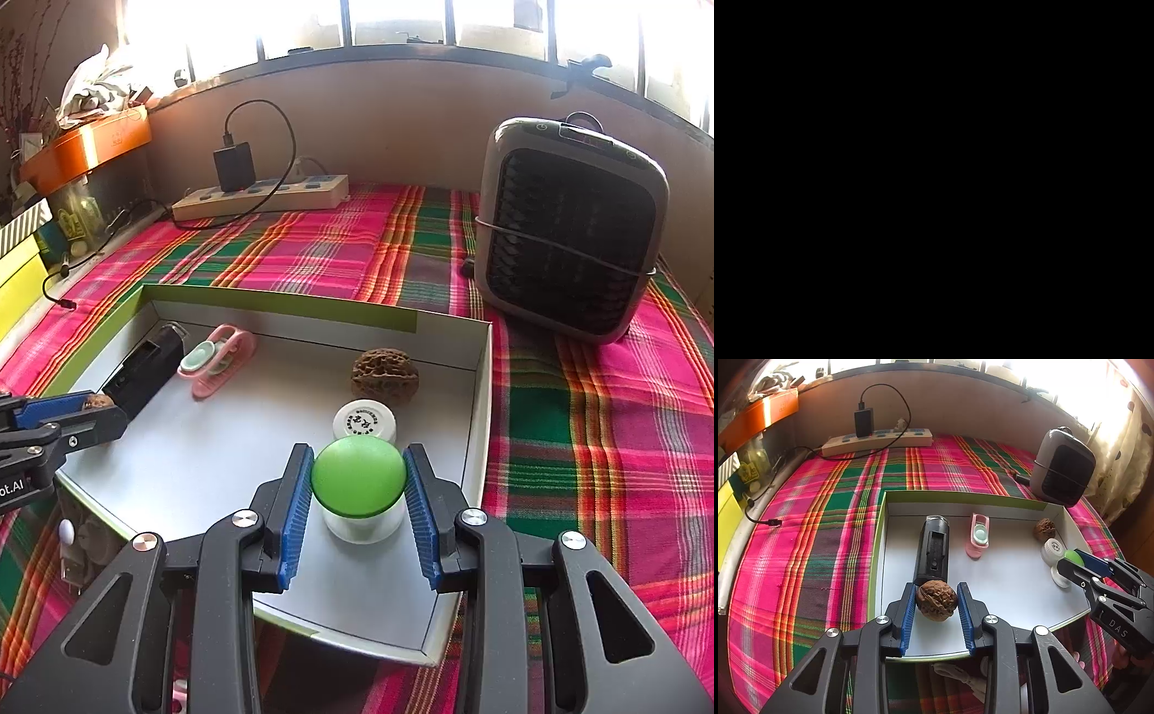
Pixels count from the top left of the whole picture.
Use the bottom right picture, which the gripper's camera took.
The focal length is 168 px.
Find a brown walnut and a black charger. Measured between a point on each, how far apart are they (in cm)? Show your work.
Brown walnut: at (938, 600), depth ≈ 10.9 cm
Black charger: at (863, 422), depth ≈ 26.9 cm
Difference across the image ≈ 33.9 cm
Depth difference = 26.9 - 10.9 = 16.0 cm
Straight-line distance = √(difference across the image² + depth difference²) = √(33.9² + 16.0²) = 37.5 cm
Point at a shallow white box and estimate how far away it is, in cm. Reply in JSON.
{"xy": [1006, 593], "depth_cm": 14.2}
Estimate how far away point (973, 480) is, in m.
0.25
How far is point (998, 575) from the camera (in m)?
0.15
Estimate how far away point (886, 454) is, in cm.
28.7
